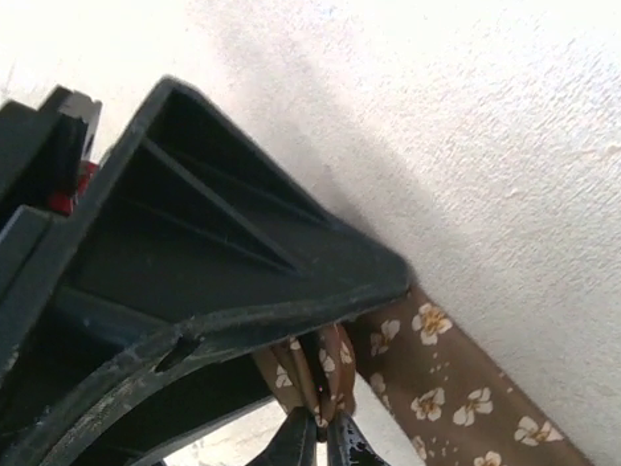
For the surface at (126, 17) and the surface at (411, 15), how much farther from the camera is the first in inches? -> 3.9 inches
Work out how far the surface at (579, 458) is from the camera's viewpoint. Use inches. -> 5.2 inches
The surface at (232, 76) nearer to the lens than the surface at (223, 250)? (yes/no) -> no
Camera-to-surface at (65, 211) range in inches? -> 5.3 inches
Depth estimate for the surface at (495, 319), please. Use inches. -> 5.8 inches
